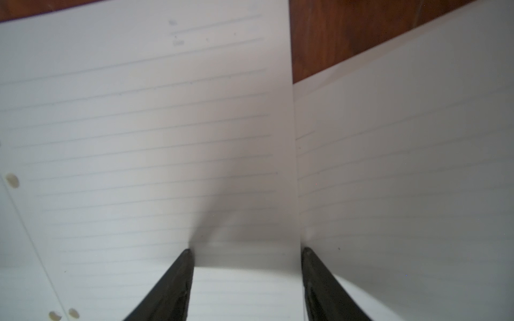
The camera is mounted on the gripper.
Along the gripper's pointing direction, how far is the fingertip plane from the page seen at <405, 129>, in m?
~0.010 meters
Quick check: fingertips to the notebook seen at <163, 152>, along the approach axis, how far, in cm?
~1.3 centimeters
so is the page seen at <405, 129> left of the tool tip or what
no
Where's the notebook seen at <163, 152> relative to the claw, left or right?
left
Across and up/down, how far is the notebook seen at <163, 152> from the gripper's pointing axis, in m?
left: 0.041 meters / up: 0.053 meters
